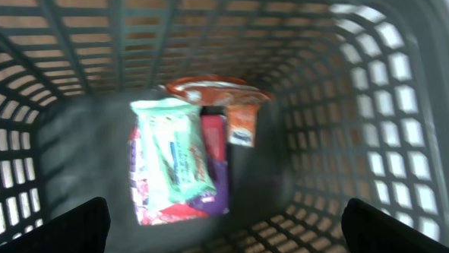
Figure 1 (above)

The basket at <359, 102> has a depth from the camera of 0.298 m.
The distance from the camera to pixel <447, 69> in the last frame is 0.221 m.
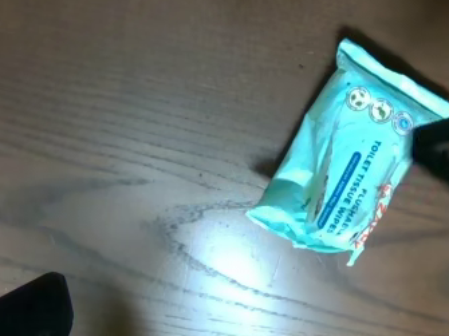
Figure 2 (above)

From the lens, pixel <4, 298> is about 0.086 m away.
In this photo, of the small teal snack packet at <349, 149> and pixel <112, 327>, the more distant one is pixel <112, 327>.
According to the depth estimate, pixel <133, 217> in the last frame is 0.298 m from the camera.
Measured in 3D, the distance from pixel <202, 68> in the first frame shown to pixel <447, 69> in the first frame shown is 0.244 m.
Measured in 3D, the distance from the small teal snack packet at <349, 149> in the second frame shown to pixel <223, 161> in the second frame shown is 0.083 m.
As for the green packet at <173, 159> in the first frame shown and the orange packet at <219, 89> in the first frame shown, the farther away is the orange packet.
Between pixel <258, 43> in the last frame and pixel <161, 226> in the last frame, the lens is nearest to pixel <258, 43> in the last frame.
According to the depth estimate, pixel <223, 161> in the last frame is 0.283 m from the camera.
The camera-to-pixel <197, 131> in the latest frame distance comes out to 0.278 m.
